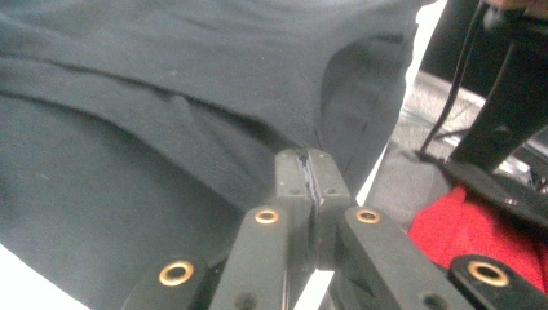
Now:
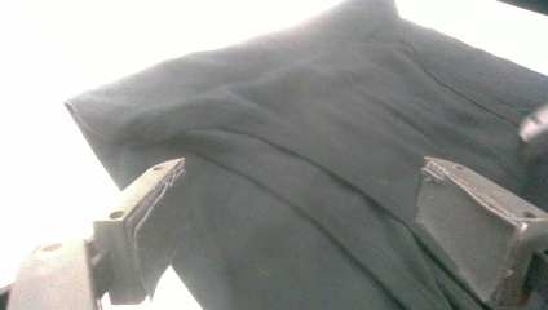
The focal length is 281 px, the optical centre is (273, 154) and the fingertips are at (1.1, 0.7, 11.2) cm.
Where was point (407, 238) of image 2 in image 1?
[182, 106]
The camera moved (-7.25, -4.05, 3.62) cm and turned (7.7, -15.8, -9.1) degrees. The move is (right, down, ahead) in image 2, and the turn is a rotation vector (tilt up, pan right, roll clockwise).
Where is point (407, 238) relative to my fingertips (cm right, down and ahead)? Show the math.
Match in image 1: (182, 106)
Lens distortion: small
Corrected for the turn = (182, 106) rotated by (-7.7, 15.8, 9.1) degrees = (268, 139)
Shift in x = 268 - 407 = -139 px
Pixels from centre = 268 - 273 = -5 px
Depth = (focal length · move right - pixels from centre · move ahead) / shift = (281 · (-7.25) - (-5) · 3.62) / (-139) = (-2037.25 - (-18.1)) / (-139) = -2019.15 / (-139) = 14.5 cm
Right of the camera = (x - centre x) · depth / focal length = (407 - 273) · 14.5 / 281 = 6.9 cm
Down from the camera = (y - centre y) · depth / focal length = (238 - 154) · 14.5 / 281 = 4.3 cm
Offset = (right, down, depth) - fingertips = (6.9, 4.3, 14.5) - (1.1, 0.7, 11.2) = (5.8, 3.6, 3.3) cm
Is that point where the fingertips would close? no
